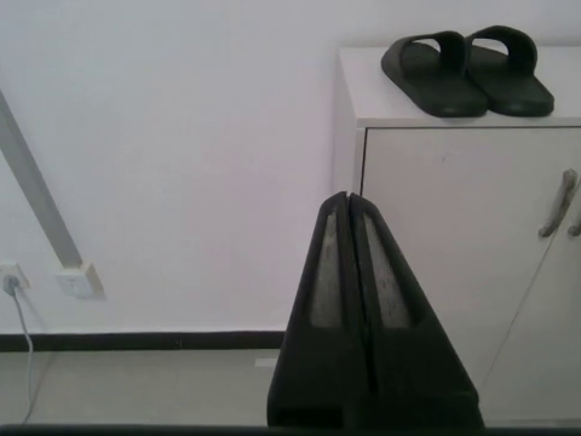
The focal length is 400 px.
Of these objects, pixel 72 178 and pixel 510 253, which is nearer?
pixel 510 253

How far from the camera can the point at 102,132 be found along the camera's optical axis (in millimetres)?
632

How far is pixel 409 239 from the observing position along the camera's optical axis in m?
0.42

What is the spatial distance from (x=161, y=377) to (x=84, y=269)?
0.30 metres

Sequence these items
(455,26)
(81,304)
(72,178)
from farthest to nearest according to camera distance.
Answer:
1. (81,304)
2. (72,178)
3. (455,26)

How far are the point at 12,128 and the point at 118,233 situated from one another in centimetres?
23.0

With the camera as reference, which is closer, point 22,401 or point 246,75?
point 246,75

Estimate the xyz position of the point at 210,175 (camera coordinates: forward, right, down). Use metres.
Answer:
(0.672, -0.134, -0.072)

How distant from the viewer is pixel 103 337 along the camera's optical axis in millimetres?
913

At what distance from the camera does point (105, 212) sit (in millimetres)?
720

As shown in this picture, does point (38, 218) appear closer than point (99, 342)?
Yes

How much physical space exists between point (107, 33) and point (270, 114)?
9.62 inches

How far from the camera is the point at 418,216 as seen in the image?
40.0 cm

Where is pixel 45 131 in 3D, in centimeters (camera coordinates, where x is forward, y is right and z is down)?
(63.4, -38.0, -13.4)

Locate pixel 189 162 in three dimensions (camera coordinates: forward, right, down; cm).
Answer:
(66.1, -16.5, -9.1)

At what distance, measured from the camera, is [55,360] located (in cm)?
93.4

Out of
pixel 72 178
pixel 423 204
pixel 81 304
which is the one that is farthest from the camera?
pixel 81 304

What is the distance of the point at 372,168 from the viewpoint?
36.3 cm

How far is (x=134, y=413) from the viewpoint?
0.84 meters

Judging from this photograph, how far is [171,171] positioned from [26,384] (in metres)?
0.64

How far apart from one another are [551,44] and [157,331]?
0.93 meters

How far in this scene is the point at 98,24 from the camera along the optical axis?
0.55 m

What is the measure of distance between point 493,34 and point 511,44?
24 millimetres
